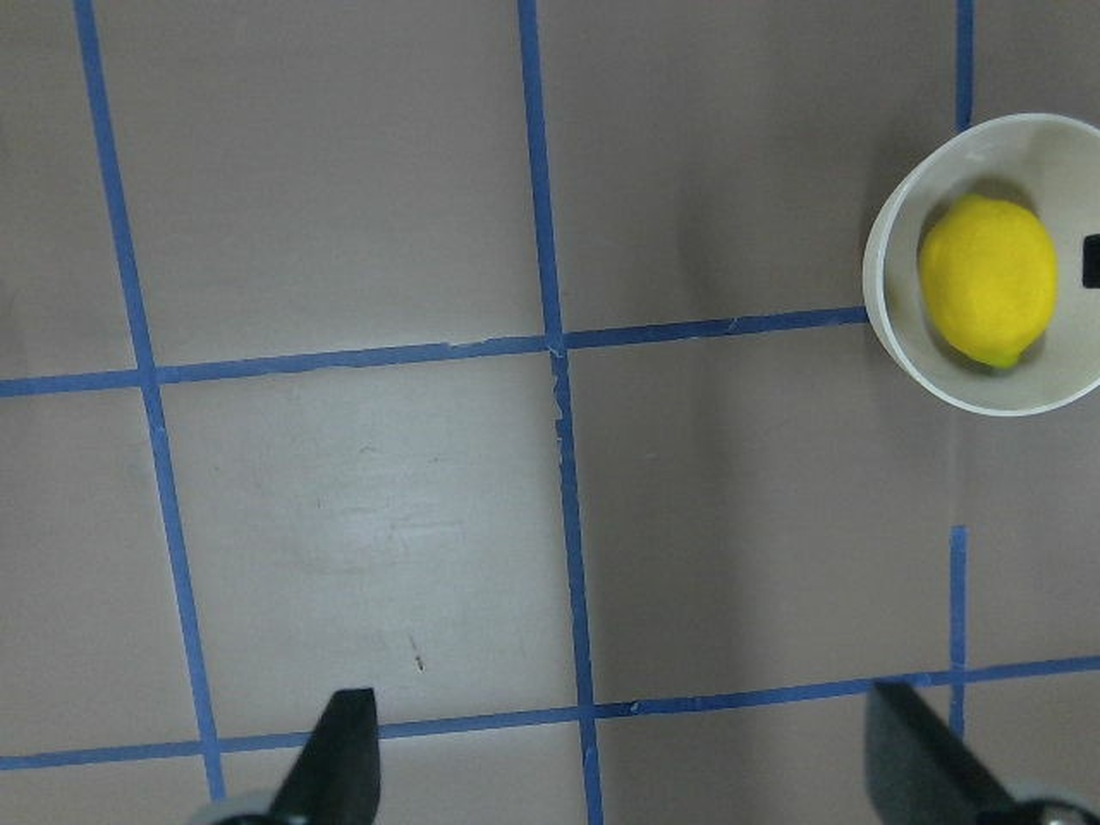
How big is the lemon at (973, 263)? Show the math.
True size ≈ 7.9 cm
Opposite edges: (932, 229), (1047, 326)
Apparent size = √((1047 - 932)² + (326 - 229)²) = 150 px
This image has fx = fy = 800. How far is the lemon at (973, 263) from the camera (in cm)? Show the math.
Depth = focal length · true size / apparent size = 800 · 7.9 / 150 = 42.1 cm
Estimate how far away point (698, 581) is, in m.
0.50
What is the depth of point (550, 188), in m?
0.46
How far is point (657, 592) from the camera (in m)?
0.50
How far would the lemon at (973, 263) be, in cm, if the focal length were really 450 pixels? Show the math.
Depth = focal length · true size / apparent size = 450 · 7.9 / 150 = 23.7 cm
